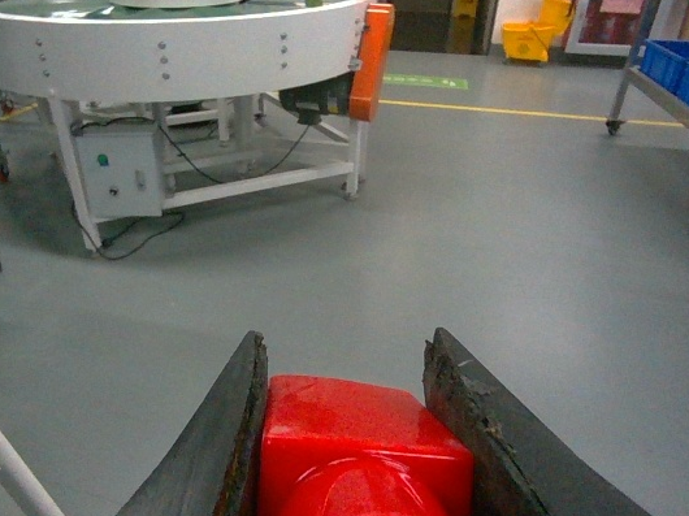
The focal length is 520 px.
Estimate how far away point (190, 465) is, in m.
0.066
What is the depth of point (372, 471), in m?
0.071
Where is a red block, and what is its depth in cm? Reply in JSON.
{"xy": [360, 465], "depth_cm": 7.2}
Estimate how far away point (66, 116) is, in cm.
170.5
